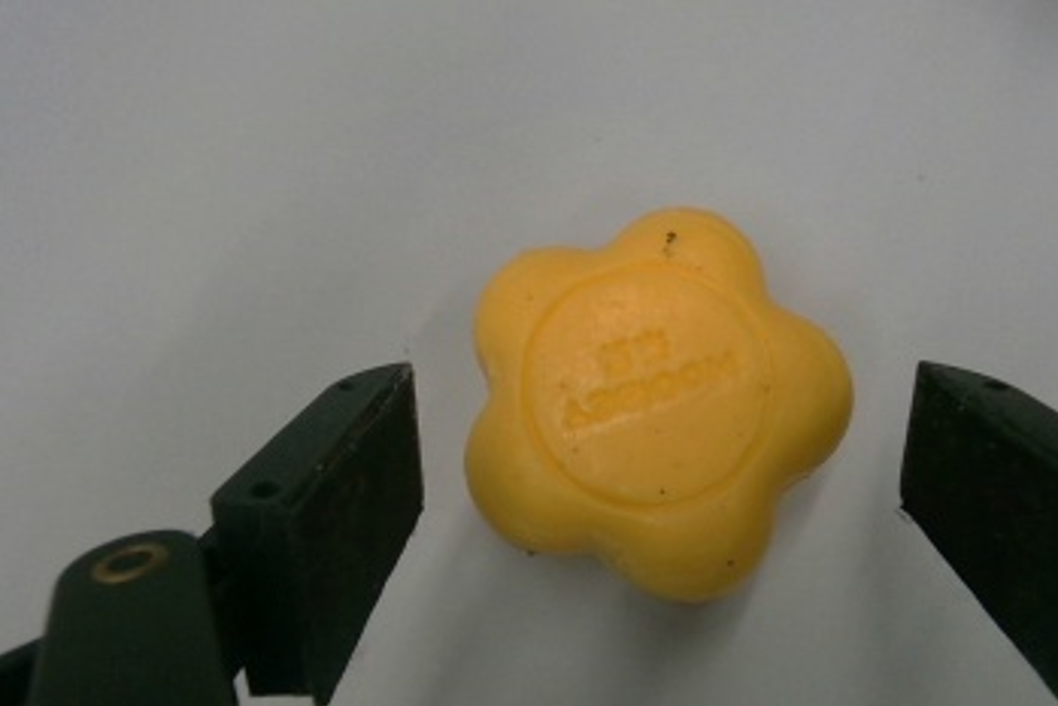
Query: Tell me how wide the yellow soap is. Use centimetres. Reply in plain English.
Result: Maybe 5.6 cm.
